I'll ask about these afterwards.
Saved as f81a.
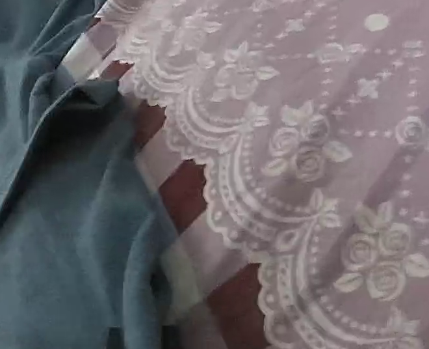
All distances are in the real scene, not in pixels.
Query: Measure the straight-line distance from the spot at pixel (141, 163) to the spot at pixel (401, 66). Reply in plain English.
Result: Best guess: 105 millimeters.
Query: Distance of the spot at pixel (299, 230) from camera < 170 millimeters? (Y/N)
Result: Y
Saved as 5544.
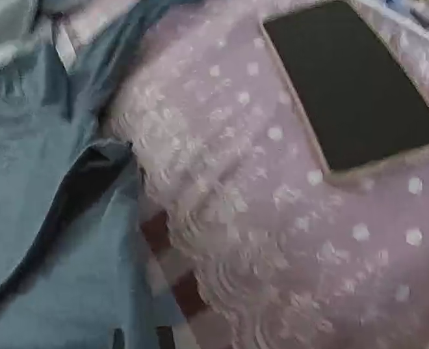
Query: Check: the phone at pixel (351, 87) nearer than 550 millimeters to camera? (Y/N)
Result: Y
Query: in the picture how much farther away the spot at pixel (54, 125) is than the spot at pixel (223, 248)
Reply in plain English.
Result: Looks like 138 millimeters.
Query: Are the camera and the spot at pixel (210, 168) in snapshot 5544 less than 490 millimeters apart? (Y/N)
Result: Y
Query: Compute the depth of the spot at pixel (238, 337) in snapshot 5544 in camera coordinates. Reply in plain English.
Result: Roughly 190 millimeters from the viewpoint.
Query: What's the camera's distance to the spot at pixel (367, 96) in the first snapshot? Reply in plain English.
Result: 117 millimeters.
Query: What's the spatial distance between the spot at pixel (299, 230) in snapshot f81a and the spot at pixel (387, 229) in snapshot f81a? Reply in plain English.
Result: 25 millimeters
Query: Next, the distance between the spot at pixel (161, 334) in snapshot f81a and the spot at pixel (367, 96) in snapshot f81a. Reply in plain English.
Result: Close to 95 millimeters.
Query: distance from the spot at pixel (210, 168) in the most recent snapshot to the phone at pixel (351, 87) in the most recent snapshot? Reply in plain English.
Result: I'd say 104 millimeters.
